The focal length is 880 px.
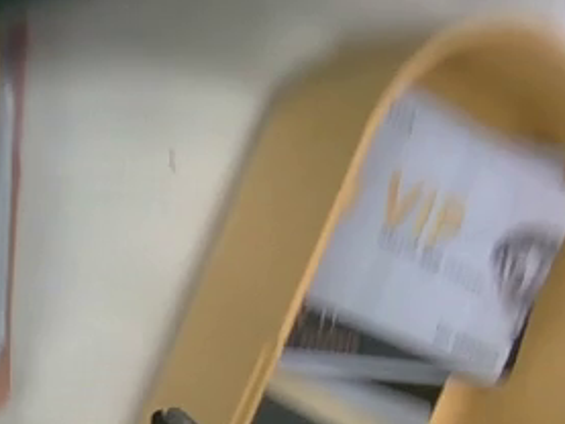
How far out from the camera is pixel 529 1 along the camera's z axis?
26.9 cm

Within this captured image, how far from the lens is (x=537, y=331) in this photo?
0.863 ft

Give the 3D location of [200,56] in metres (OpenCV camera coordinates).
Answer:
(-0.020, -0.036, 0.214)

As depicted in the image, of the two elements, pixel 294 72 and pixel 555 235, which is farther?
pixel 555 235

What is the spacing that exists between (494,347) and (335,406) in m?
0.045

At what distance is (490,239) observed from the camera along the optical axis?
0.809ft

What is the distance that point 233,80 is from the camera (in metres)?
0.220

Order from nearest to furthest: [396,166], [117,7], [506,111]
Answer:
1. [117,7]
2. [396,166]
3. [506,111]

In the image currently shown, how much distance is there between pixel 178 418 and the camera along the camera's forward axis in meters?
0.134

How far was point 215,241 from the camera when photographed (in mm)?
224

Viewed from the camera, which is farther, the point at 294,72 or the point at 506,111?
the point at 506,111

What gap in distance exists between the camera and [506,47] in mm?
221

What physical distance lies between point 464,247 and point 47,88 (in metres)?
0.113

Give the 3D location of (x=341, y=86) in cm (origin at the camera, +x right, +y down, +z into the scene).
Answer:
(1.1, -2.7, 20.7)

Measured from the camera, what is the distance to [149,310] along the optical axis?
0.216 metres

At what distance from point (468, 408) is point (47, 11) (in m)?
0.163

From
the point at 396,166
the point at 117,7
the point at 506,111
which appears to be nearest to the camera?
the point at 117,7

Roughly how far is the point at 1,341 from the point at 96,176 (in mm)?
44

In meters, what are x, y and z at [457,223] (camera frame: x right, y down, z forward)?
(0.042, 0.004, 0.240)

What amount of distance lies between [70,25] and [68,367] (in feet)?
0.260

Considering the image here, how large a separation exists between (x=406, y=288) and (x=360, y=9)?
7.0 centimetres

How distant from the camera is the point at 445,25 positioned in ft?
0.833

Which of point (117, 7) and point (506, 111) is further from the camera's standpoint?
point (506, 111)
